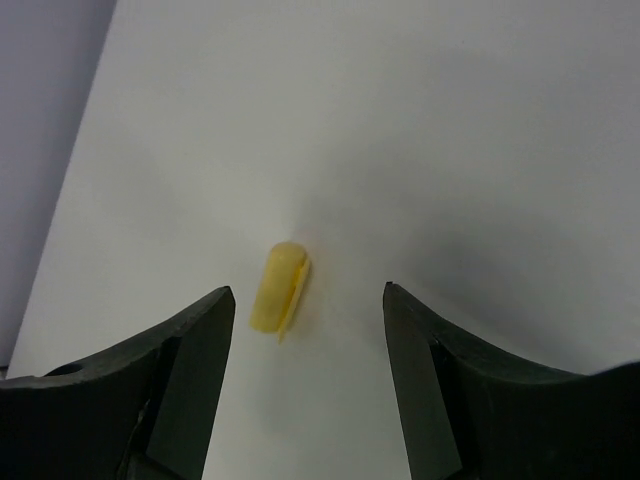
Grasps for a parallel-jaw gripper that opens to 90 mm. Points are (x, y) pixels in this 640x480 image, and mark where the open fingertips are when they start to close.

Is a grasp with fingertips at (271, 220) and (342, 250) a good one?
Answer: No

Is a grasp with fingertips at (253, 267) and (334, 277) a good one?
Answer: Yes

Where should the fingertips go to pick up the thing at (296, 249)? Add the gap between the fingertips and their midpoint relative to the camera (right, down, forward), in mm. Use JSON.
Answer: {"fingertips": [[258, 275], [322, 303]], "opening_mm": 40, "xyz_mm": [-15, 21, 181]}

